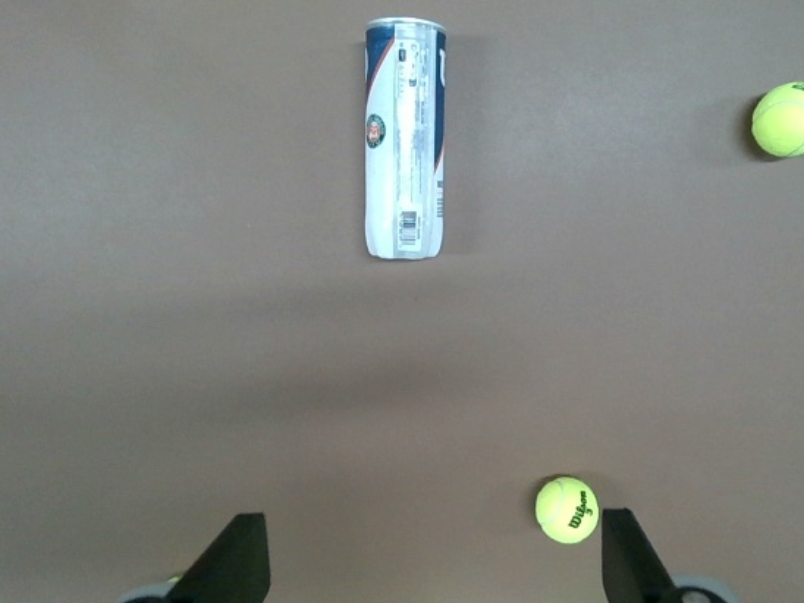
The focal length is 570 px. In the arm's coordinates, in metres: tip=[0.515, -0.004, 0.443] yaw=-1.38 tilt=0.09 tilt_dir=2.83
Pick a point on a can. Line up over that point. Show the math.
Can: at (405, 49)
Going straight down, the gripper lands at: (476, 285)
Gap right in the image ≈ -0.058 m
Gap up in the image ≈ 0.219 m
Image right, in the arm's axes = (cos(yaw), sin(yaw)) = (cos(-1.38), sin(-1.38)) = (0.190, -0.982)
Image up, in the arm's axes = (-sin(yaw), cos(yaw)) = (0.982, 0.190)
Move = gap right × image right + gap up × image up = -0.058 × (0.190, -0.982) + 0.219 × (0.982, 0.190) = (0.204, 0.099) m
Goal = tip + move = (0.515, -0.004) + (0.204, 0.099) = (0.719, 0.095) m
Distance to move = √(0.204² + 0.099²) = 0.227 m
Lined up before moving (within 0.02 m)? 0.227 ≥ 0.02, so no
